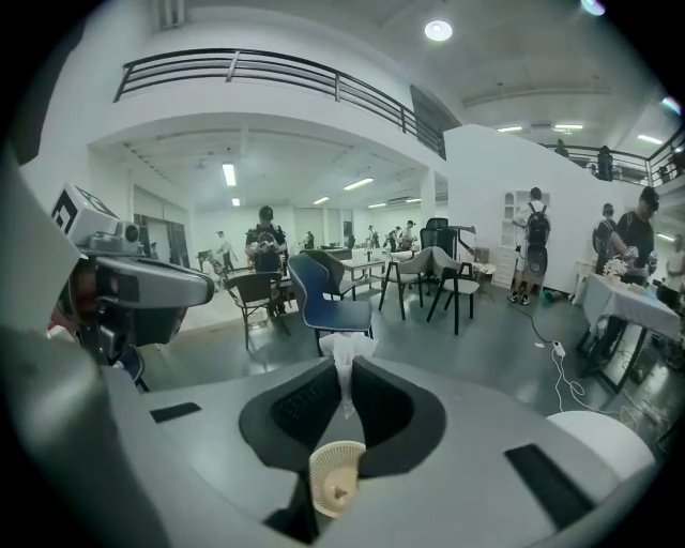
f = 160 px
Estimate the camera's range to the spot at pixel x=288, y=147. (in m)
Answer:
Around 2.4 m.
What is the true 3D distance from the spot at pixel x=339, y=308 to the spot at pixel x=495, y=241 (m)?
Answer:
I'd say 3.8 m.
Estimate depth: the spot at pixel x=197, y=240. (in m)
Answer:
Depth: 4.1 m.
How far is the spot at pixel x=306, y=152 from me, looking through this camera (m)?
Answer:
The depth is 2.7 m.
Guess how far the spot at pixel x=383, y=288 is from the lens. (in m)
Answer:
I'd estimate 1.9 m.
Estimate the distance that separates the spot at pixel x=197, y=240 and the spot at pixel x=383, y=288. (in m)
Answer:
5.9 m
